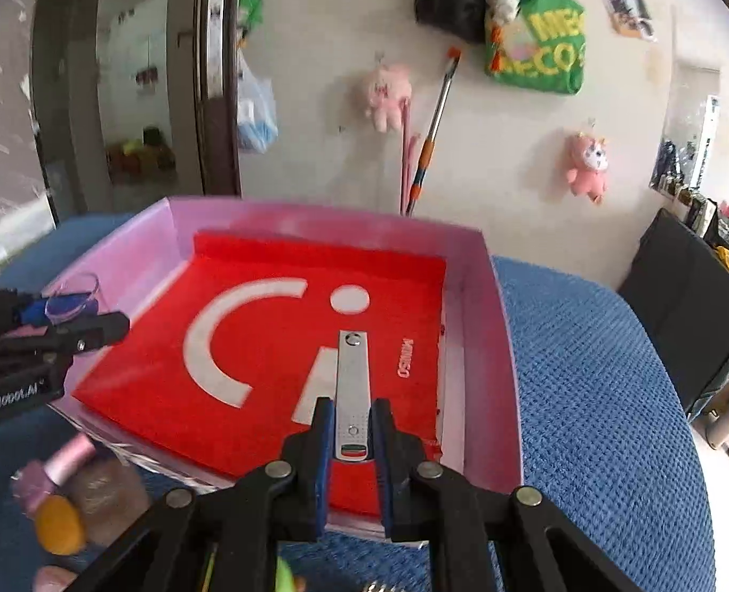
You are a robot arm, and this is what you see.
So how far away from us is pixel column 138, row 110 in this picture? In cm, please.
Depth: 296.0 centimeters.

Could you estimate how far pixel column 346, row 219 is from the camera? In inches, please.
About 10.6 inches.

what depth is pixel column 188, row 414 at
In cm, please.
Somewhere near 17.0 centimeters.

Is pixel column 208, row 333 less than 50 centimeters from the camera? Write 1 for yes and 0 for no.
1

